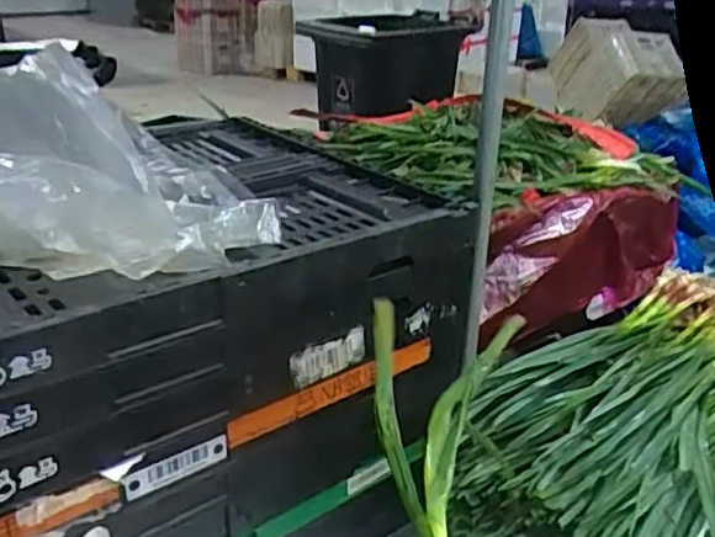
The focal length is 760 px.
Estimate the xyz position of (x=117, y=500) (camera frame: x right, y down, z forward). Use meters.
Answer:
(-0.163, 0.158, 0.517)

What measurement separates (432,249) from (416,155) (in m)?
0.385

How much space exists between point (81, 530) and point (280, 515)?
0.179 m

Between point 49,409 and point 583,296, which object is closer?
point 49,409

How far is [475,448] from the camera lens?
0.713m

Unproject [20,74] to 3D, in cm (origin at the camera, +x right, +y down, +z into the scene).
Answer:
(-27.0, -15.5, 60.8)

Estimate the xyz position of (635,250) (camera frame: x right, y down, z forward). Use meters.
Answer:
(0.391, -0.025, 1.069)

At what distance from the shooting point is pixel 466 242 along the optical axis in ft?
2.066

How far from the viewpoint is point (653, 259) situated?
108.8 centimetres

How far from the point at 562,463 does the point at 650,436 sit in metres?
0.089

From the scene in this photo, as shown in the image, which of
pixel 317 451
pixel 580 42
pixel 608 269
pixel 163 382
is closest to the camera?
pixel 163 382

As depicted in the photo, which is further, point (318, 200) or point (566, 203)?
point (566, 203)

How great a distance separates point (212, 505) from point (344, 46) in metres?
1.950

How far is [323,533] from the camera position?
685mm

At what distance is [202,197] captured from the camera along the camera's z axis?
0.624 meters

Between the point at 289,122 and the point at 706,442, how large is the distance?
71.4cm

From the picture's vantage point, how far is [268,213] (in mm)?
554

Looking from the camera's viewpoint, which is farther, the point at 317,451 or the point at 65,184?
the point at 317,451

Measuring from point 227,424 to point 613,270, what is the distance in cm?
65.4

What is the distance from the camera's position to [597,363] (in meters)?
0.781

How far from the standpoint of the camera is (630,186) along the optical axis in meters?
0.989

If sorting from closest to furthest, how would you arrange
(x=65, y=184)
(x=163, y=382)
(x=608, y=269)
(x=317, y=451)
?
(x=65, y=184), (x=163, y=382), (x=317, y=451), (x=608, y=269)

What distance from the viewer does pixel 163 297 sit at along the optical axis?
489mm
